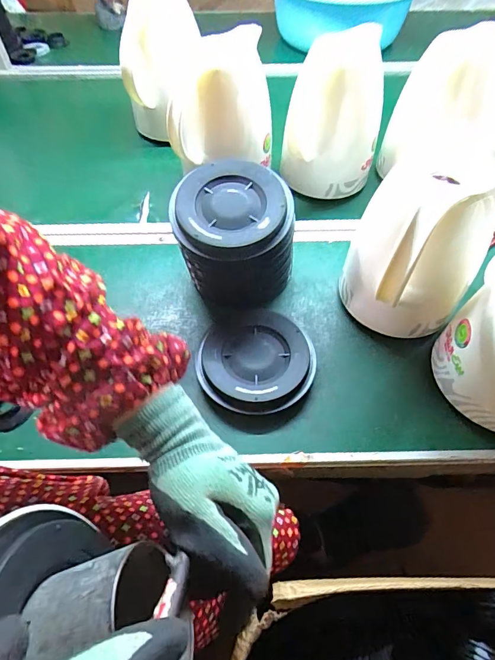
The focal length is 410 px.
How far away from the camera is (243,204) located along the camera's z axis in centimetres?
48.2

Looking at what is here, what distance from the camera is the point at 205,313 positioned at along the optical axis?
55.6 centimetres

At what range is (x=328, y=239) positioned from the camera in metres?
0.64

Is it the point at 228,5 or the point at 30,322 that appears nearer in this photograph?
the point at 30,322

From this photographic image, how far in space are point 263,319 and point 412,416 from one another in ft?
0.70

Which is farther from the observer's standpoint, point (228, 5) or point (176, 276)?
point (228, 5)

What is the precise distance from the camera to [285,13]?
0.80 metres

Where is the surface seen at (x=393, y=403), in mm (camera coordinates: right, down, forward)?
(175, 88, 487)

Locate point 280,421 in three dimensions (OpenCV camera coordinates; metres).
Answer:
(0.039, 0.105, 0.468)

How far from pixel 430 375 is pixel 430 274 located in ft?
0.45

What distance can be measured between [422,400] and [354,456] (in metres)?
0.12

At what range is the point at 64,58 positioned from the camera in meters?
0.84

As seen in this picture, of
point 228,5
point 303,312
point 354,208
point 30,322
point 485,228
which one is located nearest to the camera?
point 30,322

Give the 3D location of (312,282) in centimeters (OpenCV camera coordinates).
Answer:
(9.6, -7.0, 59.8)

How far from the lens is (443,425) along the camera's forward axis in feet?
1.54

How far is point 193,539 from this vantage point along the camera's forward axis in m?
0.25

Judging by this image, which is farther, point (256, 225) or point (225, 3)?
point (225, 3)

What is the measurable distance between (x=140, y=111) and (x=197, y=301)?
37.6 centimetres

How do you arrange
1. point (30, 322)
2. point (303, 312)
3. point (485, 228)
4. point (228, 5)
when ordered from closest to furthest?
point (30, 322) < point (485, 228) < point (303, 312) < point (228, 5)

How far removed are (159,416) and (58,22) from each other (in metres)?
0.98

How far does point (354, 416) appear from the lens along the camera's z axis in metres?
0.47

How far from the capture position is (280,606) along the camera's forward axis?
0.40 m

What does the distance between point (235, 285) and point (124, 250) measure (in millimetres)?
207
